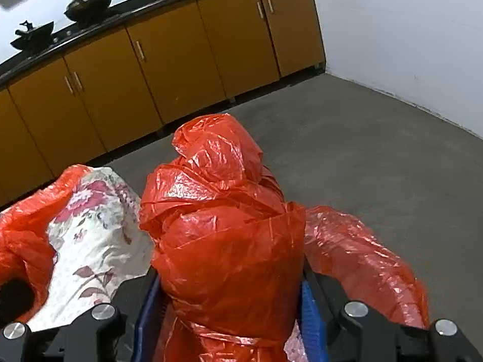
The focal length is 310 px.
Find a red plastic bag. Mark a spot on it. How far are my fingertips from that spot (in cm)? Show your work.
Where the fingertips would meet: at (233, 259), depth ≈ 12.9 cm
Red plastic bag: at (218, 220), depth ≈ 8.9 cm
Ahead = object depth - fingertip depth = 8.9 - 12.9 = -4.0 cm
Right of the fingertips ≈ -0.4 cm
Down from the fingertips ≈ -2.3 cm
Total distance = sqrt(ahead^2 + right^2 + down^2) = sqrt((-4.0)^2 + (-0.4)^2 + (-2.3)^2) = 4.6 cm
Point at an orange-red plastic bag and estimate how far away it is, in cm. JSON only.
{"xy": [341, 249], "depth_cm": 28.5}
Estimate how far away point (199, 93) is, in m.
1.794
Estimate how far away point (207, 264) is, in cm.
8.4
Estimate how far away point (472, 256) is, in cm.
66.8
